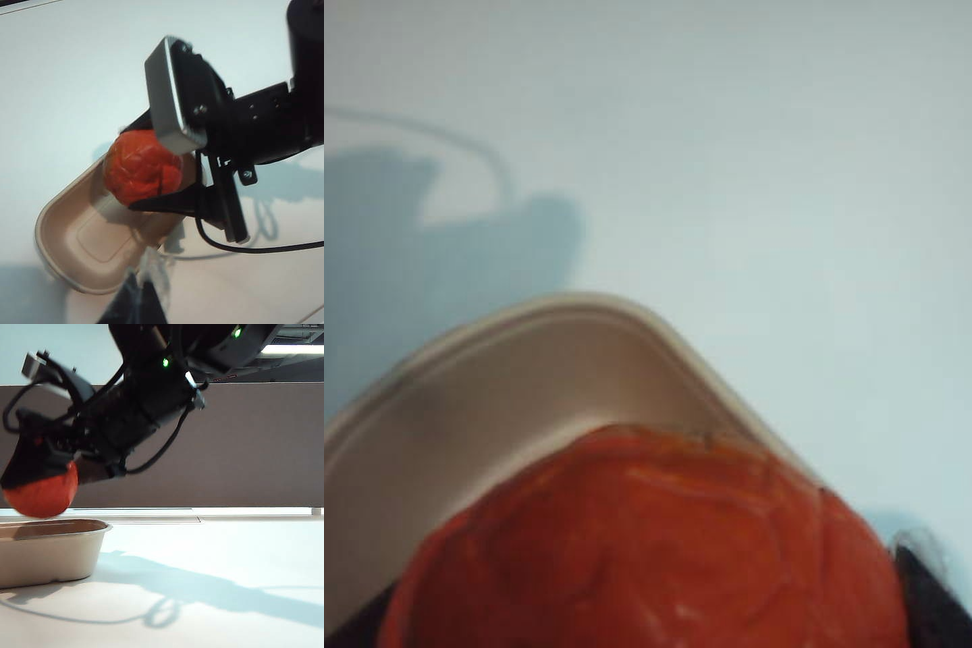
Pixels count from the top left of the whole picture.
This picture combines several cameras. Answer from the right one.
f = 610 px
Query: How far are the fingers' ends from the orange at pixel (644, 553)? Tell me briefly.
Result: The Euclidean distance from the gripper fingertips to the orange at pixel (644, 553) is 32 millimeters.
